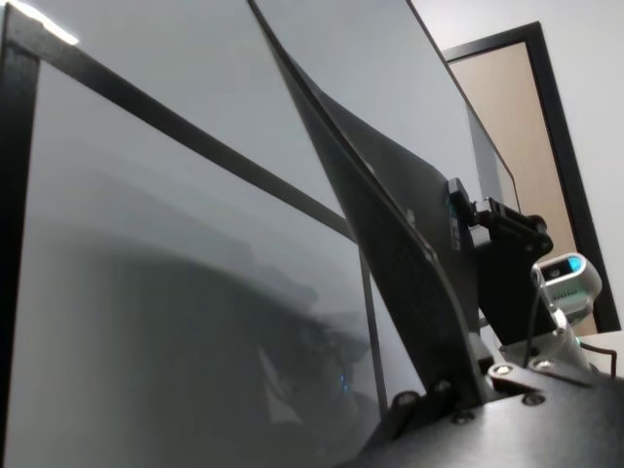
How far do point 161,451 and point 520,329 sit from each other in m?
0.36

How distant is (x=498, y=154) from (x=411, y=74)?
61.0cm

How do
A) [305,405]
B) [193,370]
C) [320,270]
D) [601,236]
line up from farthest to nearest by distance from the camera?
[601,236] → [320,270] → [305,405] → [193,370]

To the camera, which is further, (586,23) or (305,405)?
(586,23)

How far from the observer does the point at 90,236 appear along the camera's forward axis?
22.8cm

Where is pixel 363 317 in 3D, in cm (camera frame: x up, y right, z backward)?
(-5.5, 3.4, -44.3)

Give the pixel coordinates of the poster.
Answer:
(390, 224)

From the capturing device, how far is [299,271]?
0.37 m

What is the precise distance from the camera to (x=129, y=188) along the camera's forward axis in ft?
0.82

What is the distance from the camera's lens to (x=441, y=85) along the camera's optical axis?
93.1cm

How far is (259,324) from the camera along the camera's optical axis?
1.039ft

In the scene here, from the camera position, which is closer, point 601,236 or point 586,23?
point 601,236

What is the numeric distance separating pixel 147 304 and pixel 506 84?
1.84 meters

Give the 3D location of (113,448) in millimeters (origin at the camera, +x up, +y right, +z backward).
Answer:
(-75, -75, -217)

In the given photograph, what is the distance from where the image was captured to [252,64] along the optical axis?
0.37m

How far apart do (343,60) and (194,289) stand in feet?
1.11

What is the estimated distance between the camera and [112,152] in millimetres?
246

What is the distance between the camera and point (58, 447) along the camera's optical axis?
198 millimetres
